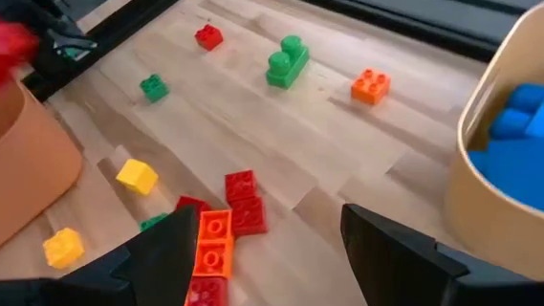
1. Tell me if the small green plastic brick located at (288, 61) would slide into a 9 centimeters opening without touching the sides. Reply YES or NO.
YES
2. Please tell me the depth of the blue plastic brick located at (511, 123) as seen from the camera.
24.5 centimeters
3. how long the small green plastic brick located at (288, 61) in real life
6.6 centimeters
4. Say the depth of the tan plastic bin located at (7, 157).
32.5 centimeters
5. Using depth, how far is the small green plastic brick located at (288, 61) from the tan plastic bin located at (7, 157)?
33.6 centimeters
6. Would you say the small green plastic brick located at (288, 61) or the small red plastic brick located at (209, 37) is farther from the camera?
the small red plastic brick
